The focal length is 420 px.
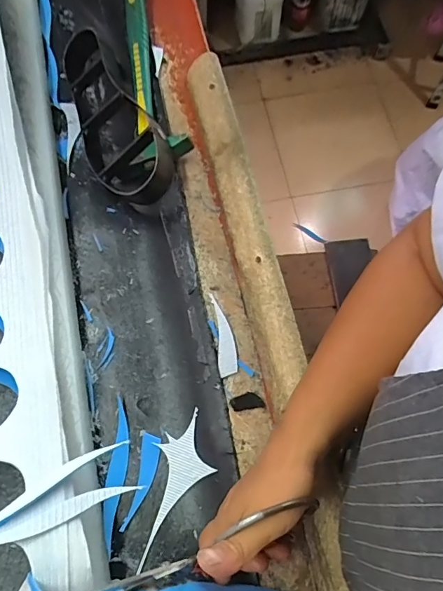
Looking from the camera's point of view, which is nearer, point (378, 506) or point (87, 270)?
point (378, 506)

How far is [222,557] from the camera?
24.7 centimetres

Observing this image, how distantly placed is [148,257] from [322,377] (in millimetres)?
265

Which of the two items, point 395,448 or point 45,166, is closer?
point 395,448

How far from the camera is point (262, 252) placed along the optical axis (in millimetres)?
458

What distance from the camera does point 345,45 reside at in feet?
6.525

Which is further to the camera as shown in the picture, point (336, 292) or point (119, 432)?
point (336, 292)

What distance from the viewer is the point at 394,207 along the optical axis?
5.417ft

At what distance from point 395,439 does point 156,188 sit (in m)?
0.376

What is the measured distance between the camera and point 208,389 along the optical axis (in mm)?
435

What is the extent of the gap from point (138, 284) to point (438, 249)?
1.019 ft

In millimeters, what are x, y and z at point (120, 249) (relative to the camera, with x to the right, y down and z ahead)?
(-121, -49, 515)

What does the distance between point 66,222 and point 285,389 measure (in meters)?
0.329

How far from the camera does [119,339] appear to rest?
469 mm

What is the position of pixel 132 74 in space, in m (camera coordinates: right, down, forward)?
(-0.115, -0.271, 0.589)

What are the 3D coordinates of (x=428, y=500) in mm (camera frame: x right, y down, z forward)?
(104, 103, 198)

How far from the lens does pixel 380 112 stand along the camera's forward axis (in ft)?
6.245

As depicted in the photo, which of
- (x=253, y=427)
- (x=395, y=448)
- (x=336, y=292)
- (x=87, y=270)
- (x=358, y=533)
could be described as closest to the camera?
(x=395, y=448)

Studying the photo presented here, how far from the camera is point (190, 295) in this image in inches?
18.71

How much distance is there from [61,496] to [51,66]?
1.800ft

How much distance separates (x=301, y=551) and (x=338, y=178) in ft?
6.262

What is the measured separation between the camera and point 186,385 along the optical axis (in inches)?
17.39

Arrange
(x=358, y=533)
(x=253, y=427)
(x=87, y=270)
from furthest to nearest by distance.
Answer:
(x=87, y=270)
(x=253, y=427)
(x=358, y=533)
